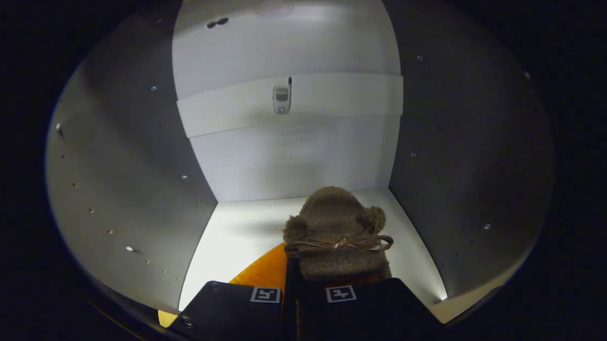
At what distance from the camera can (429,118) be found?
0.17 metres

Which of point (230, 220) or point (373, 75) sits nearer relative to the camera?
point (373, 75)

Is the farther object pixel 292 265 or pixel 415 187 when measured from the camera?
pixel 415 187

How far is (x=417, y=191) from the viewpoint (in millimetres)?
225

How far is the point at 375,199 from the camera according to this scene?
30.5 cm

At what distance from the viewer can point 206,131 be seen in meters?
0.24

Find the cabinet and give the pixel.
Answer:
(116,173)

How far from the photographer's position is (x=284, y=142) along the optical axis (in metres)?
0.26

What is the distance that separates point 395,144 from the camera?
27.4 cm

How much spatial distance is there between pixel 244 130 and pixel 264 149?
4.6 cm

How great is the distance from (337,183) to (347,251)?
215 mm

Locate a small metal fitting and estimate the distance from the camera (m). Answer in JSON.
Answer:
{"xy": [281, 99], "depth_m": 0.224}

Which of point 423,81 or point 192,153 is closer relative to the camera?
point 423,81

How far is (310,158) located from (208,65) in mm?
233

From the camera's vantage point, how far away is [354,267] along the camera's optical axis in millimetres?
94

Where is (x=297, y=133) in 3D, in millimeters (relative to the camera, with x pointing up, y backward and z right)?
(62, -256, -10)

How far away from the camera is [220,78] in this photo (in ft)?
0.65

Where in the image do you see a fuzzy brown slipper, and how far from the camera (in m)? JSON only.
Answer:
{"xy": [334, 232], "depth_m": 0.126}

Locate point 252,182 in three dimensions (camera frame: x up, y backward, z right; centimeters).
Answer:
(-2.4, -30.3, -9.0)

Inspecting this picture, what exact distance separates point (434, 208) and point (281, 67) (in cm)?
29.7
